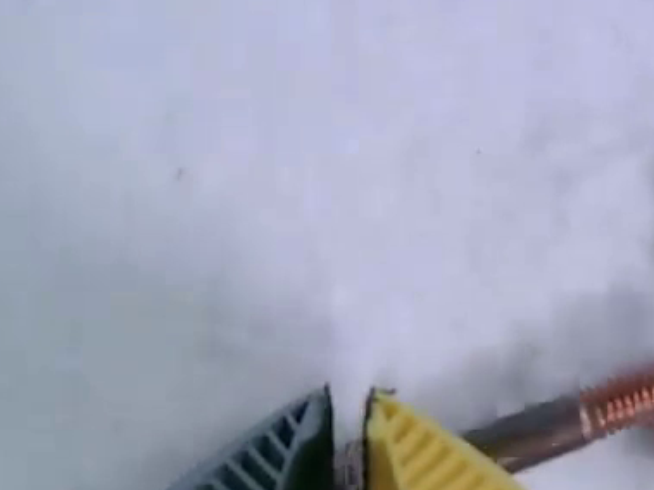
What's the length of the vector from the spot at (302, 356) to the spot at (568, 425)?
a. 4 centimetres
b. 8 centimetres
a
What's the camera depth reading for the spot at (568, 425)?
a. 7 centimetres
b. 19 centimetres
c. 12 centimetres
c
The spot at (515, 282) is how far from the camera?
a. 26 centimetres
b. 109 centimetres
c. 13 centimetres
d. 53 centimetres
c
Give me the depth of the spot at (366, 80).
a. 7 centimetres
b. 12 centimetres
b
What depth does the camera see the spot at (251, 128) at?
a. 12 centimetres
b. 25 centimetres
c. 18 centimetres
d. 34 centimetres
a
